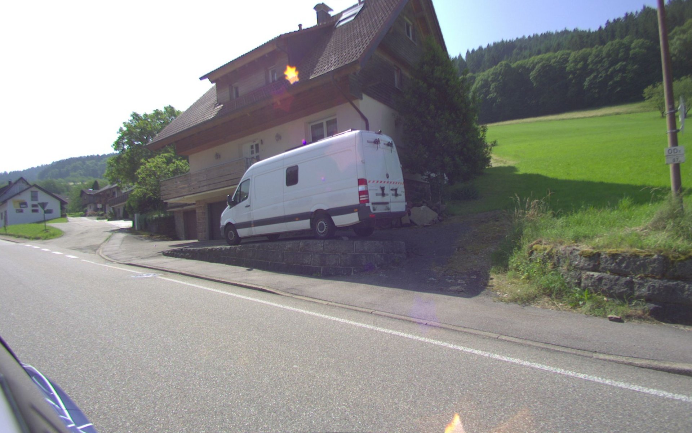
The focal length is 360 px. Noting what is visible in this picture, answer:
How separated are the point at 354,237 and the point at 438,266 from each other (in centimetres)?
292

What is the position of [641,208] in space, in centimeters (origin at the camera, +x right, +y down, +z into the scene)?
(650, -14, 778)

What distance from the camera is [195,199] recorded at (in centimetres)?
1921

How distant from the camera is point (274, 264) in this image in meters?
9.93

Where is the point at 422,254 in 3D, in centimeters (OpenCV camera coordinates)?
(210, 98, 918)

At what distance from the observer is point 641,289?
4.84m

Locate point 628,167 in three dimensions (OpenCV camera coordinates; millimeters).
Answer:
(12224, -1944, 15263)

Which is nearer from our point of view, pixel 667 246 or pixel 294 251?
pixel 667 246

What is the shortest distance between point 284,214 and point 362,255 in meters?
2.80

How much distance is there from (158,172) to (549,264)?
28.5m

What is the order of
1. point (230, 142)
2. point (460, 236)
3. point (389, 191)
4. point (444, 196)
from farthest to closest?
point (230, 142), point (444, 196), point (460, 236), point (389, 191)

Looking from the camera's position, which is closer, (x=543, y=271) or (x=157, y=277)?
(x=543, y=271)

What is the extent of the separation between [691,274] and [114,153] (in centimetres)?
4313

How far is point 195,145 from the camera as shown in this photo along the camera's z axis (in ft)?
62.0

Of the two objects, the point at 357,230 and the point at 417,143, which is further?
the point at 417,143

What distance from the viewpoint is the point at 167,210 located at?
30054 mm

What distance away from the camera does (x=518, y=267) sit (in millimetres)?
6934

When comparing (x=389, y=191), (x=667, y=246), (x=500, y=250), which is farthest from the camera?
(x=389, y=191)

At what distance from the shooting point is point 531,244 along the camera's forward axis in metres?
6.94

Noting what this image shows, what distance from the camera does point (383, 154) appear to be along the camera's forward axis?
9134 mm

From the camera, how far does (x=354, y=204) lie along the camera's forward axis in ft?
28.5

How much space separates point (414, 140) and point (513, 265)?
825 centimetres

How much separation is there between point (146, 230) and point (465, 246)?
28455mm
